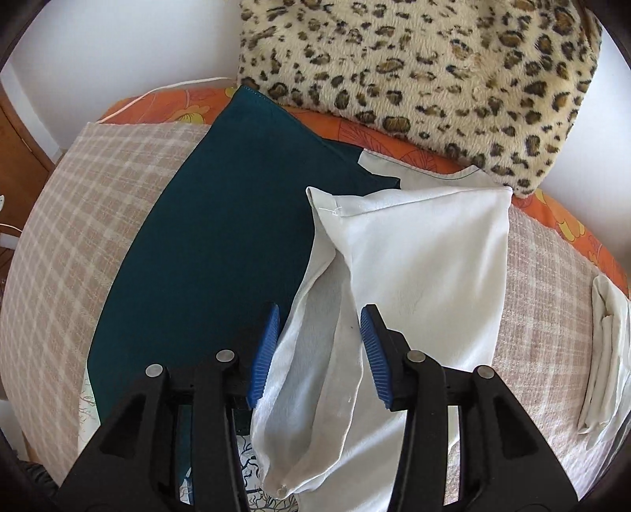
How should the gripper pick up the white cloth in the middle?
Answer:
Pinch a raised fold gently between the fingers and lift slowly so the dark cloth beside it isn't dragged along.
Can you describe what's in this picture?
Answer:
A black two-fingered gripper with blue pads reaches over a white cloth and a dark teal cloth lying on a pale checked fabric, with a leopard-print fabric item behind them.
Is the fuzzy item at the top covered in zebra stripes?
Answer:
No, it has leopard-like spots.
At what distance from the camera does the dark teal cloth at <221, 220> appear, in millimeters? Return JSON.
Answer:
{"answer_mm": 166}
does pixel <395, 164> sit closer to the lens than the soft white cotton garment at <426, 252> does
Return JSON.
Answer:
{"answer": false}
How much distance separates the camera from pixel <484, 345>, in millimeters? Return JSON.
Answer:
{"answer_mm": 129}
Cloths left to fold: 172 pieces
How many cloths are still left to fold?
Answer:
There are 172 pieces left to fold.
